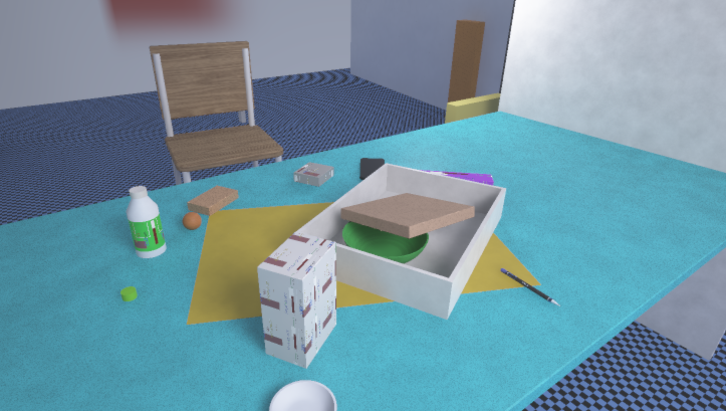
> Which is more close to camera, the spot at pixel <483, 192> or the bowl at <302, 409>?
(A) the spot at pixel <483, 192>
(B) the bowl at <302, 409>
B
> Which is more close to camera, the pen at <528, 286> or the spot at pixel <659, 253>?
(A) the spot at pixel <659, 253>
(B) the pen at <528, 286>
B
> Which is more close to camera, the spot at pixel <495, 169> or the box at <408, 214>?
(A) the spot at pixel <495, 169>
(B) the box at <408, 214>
B
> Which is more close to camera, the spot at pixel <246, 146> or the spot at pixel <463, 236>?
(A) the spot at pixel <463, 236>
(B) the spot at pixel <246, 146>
A
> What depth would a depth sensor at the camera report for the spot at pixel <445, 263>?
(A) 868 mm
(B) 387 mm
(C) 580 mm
A
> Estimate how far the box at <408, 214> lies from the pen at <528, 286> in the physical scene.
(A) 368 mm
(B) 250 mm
B
